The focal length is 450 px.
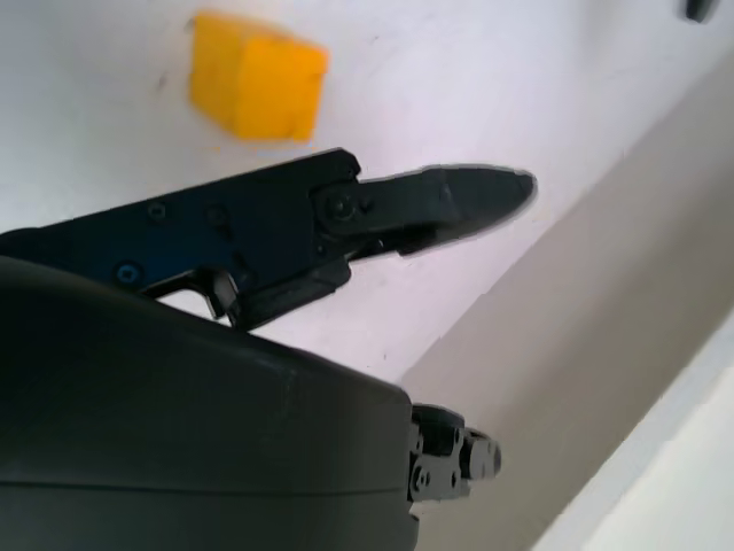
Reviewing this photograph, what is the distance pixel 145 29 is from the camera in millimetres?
214

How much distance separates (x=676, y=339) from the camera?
50.9 centimetres

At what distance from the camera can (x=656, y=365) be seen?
504mm

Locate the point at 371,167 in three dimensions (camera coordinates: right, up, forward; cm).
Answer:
(-0.4, 8.8, 36.2)

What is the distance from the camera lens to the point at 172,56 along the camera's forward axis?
0.752 ft

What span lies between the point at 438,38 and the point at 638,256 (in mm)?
402

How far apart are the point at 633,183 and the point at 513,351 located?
0.285 meters

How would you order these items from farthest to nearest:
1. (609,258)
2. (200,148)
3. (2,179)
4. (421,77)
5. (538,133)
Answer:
1. (609,258)
2. (538,133)
3. (421,77)
4. (200,148)
5. (2,179)

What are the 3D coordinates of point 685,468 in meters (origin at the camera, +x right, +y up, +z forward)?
(0.321, -0.199, 0.464)

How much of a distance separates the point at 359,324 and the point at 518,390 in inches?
8.43

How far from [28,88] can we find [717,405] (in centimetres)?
62.7

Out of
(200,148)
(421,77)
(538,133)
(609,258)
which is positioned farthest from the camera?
(609,258)

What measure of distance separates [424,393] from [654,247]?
0.344 metres

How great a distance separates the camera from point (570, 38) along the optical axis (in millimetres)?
407

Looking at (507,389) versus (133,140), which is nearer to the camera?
(133,140)

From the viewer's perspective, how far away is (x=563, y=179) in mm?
570

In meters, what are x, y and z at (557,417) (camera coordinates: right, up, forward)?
(0.209, -0.161, 0.516)

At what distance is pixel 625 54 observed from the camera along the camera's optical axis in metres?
0.478

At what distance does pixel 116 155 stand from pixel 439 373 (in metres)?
0.458

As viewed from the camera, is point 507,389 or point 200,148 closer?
point 200,148

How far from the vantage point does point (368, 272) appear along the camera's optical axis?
450 millimetres

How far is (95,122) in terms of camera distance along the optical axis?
22.7cm

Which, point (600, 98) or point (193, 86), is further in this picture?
point (600, 98)
